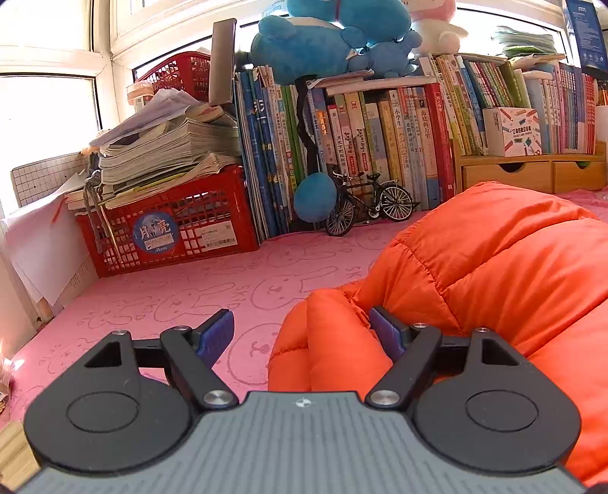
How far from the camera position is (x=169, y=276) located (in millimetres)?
413

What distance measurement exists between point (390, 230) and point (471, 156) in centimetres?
23.7

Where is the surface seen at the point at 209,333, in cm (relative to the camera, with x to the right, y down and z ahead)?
(-3.7, 3.4, 10.4)

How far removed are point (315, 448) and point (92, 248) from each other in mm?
599

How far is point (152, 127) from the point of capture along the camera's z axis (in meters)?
0.370

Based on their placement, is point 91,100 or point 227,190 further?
point 91,100

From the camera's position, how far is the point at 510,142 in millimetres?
387

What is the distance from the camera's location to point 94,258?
46.9 cm

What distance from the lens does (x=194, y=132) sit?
0.356 metres

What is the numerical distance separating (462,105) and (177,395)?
1.945 feet

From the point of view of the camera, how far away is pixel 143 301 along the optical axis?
0.343 m

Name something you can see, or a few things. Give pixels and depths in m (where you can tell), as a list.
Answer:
- pink rabbit-print mat [213,289]: 0.343 m
- orange puffer jacket [494,274]
- toy bicycle [369,201]: 0.472 m

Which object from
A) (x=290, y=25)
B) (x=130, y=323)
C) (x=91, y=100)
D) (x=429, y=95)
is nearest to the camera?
(x=130, y=323)

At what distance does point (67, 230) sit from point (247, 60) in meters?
0.468

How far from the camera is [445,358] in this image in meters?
0.081

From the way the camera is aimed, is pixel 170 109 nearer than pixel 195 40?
Yes

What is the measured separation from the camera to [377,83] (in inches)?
15.79

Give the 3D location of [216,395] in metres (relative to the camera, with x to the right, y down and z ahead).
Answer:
(-0.021, 0.036, 0.060)
